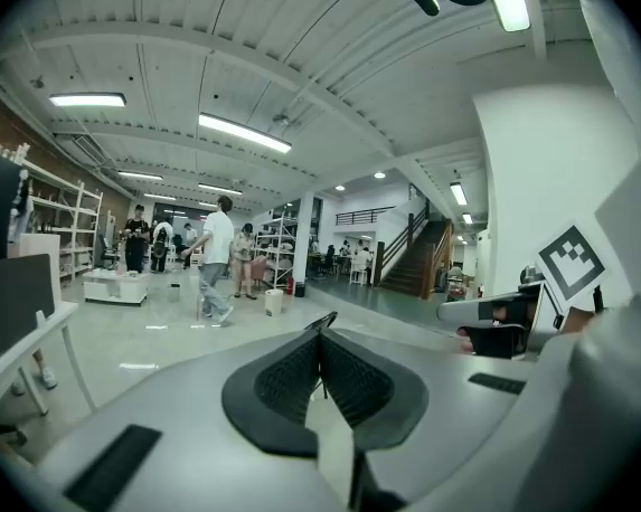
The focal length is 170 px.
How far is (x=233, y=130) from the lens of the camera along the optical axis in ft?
5.105

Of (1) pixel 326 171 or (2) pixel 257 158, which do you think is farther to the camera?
(1) pixel 326 171

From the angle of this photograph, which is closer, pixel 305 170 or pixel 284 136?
pixel 284 136

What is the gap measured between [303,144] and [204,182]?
3214mm

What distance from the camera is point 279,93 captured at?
4.705 feet

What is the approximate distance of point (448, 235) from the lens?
467.3cm

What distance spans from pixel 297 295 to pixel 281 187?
3151 millimetres

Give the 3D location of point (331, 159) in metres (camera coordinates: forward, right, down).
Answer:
(2.970, 0.223, -1.870)

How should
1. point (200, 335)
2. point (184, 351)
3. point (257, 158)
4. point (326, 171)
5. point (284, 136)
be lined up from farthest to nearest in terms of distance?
1. point (326, 171)
2. point (257, 158)
3. point (284, 136)
4. point (200, 335)
5. point (184, 351)

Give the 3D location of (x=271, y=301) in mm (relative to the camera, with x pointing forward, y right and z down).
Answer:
(2634, -791, 739)

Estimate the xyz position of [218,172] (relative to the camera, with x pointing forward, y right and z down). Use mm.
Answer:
(3709, -2661, -2162)

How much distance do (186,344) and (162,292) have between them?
2.035 m

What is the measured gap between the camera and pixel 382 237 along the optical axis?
15.491 feet

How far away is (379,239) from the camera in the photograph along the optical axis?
4.681m

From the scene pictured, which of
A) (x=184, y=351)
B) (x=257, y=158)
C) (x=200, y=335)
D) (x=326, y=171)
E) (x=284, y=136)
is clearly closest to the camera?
(x=184, y=351)

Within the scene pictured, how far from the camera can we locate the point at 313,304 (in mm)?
3512

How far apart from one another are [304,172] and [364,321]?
11.006 ft

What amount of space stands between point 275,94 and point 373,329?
3.479m

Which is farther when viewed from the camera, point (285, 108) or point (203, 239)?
point (203, 239)

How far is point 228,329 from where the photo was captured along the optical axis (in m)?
2.008

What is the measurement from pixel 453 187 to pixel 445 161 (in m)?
0.484

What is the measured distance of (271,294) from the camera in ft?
8.620

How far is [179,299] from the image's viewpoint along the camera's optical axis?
2521 mm
